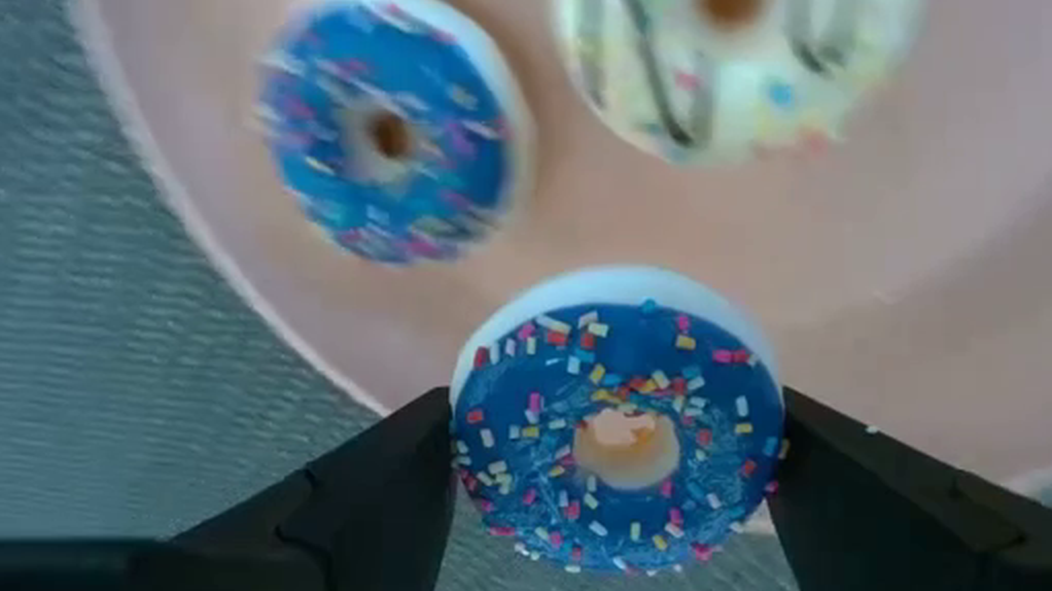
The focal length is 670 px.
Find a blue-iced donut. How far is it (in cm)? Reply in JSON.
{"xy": [394, 114], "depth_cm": 11.1}
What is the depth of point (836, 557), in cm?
8.1
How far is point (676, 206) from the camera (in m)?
0.121
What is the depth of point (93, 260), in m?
0.174
